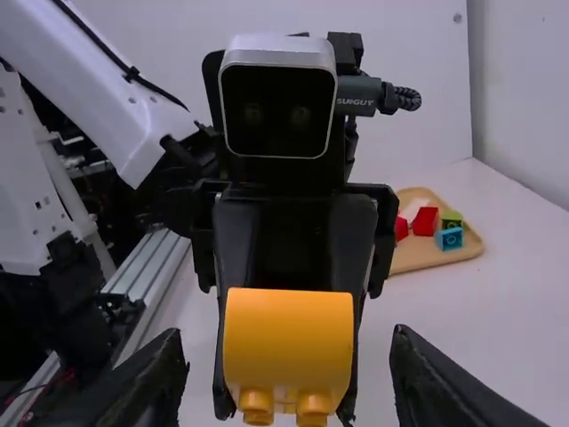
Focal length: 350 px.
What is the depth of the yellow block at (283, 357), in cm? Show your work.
Actual size ≈ 3.1 cm
Edge pixels: (223, 355), (351, 361)
Size in the image = √((351 - 223)² + (361 - 355)²) = 128 px
Depth = focal length × actual size / size in the image = 350 × 3.1 / 128 = 8.5 cm
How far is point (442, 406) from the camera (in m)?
0.064
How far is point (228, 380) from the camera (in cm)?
8.9
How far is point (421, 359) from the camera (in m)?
0.072
